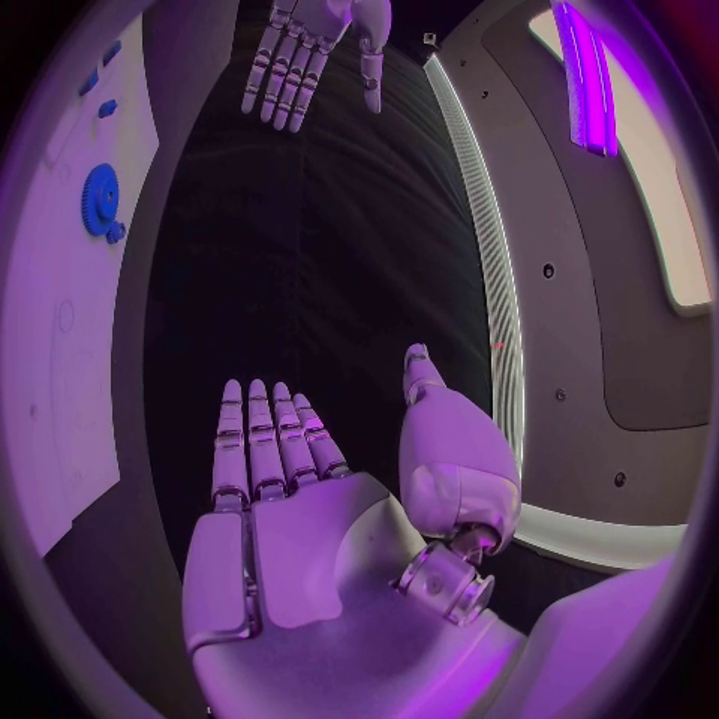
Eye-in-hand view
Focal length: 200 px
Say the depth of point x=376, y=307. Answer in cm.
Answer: Around 70.5 cm.
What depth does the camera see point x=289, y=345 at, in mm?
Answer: Close to 543 mm.
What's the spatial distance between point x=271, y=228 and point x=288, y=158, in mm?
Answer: That's roughly 274 mm.
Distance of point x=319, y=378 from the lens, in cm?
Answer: Close to 57.8 cm.
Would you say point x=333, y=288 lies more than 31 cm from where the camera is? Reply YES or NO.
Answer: YES
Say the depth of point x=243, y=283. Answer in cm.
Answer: Looks like 49.2 cm.
